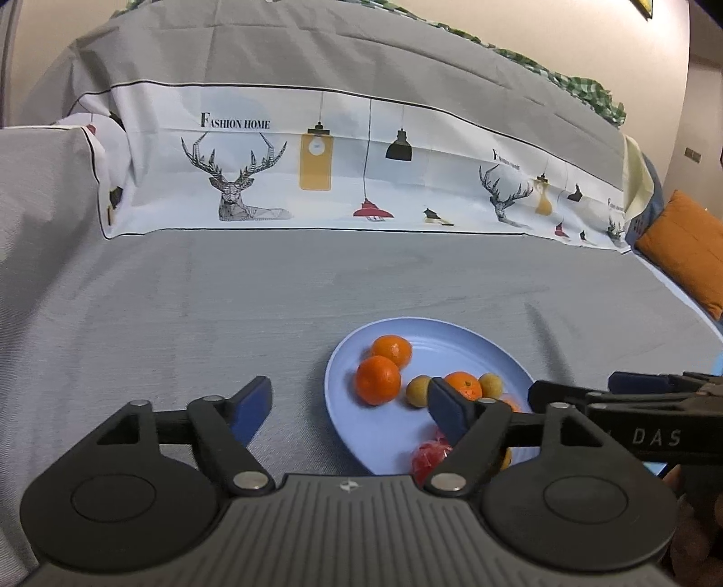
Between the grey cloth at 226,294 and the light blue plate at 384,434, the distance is 22cm.
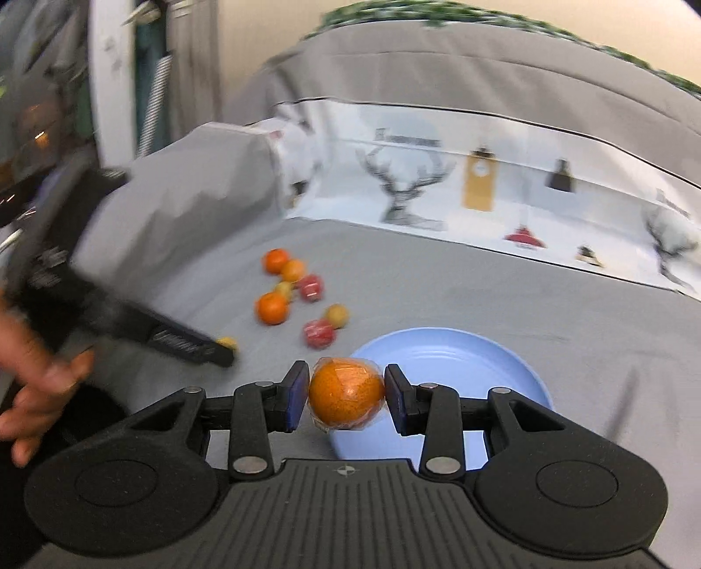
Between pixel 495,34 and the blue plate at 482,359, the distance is 64cm.
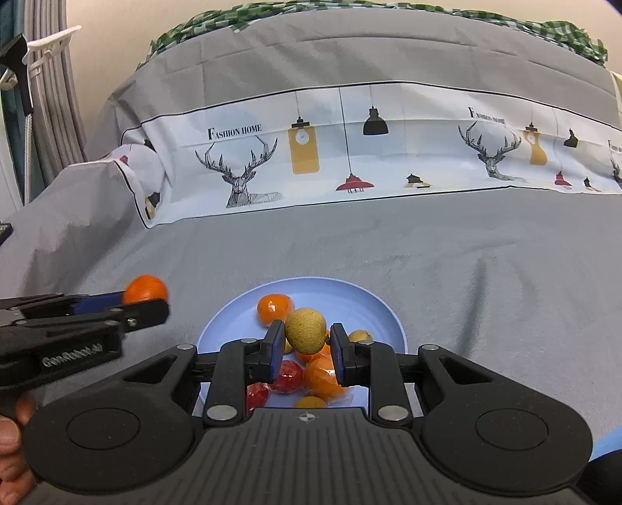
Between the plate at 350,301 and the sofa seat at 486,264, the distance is 21cm.
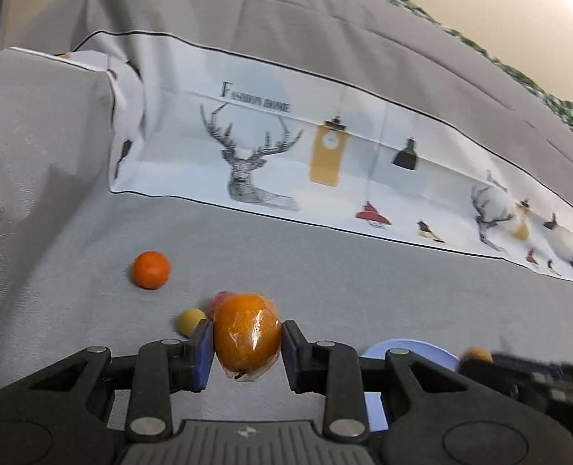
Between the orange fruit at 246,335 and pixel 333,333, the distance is 23cm.
